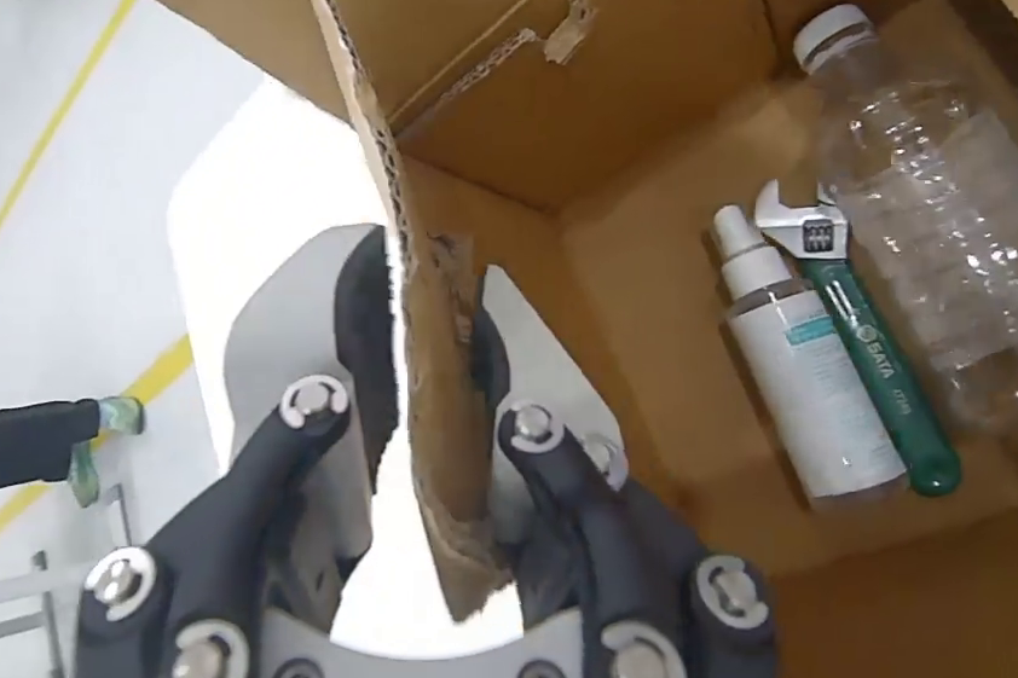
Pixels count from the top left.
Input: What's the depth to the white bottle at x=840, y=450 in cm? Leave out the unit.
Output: 22.8
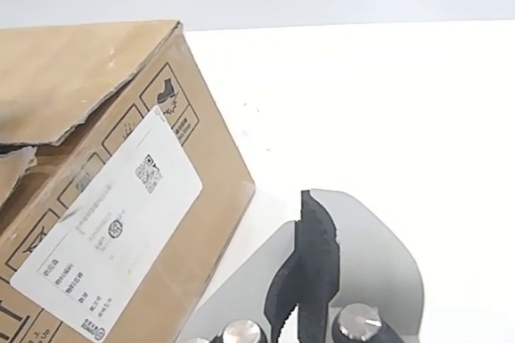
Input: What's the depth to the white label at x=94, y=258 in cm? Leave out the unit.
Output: 23.8
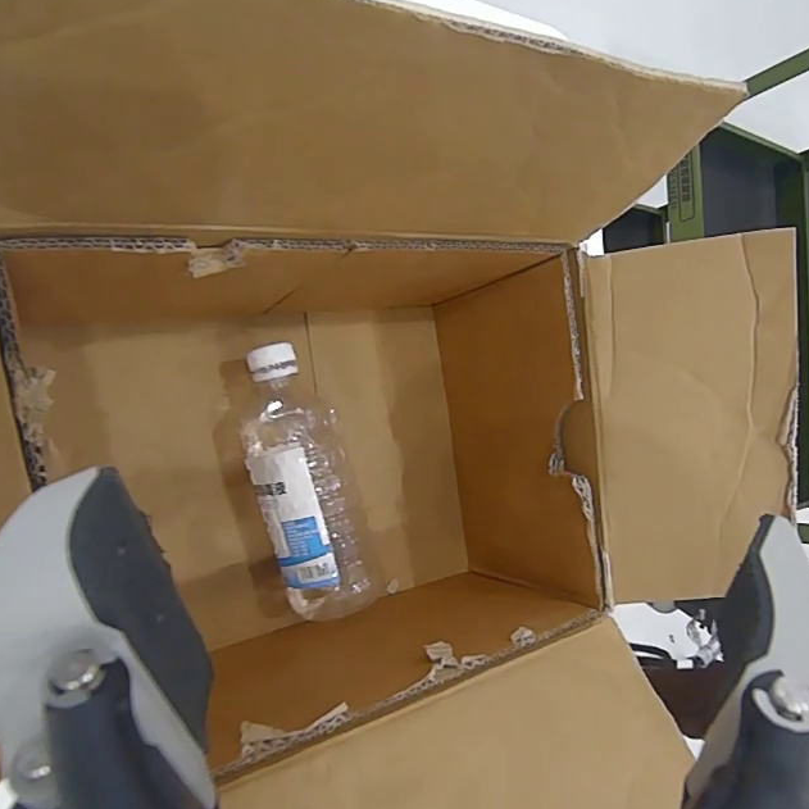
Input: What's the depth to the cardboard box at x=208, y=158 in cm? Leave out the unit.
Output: 21.2
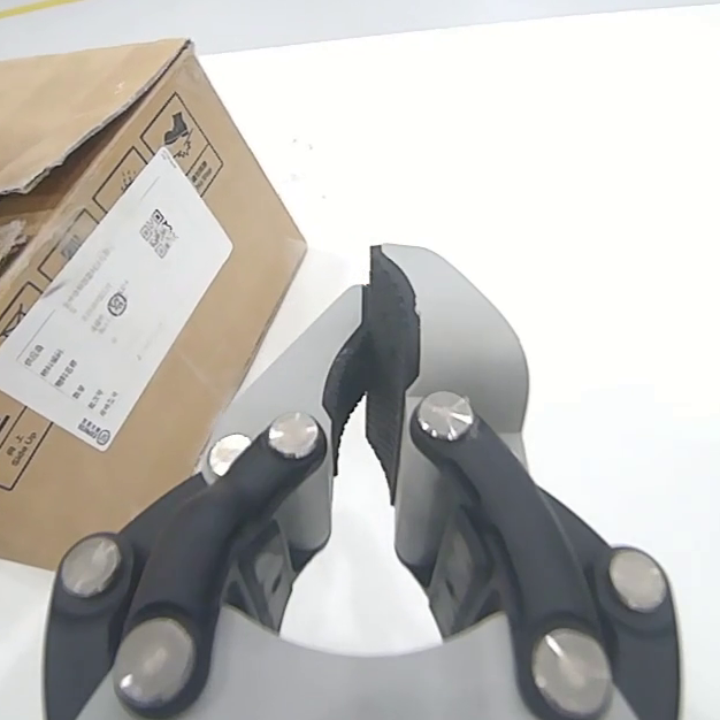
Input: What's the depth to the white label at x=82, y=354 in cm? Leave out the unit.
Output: 24.3
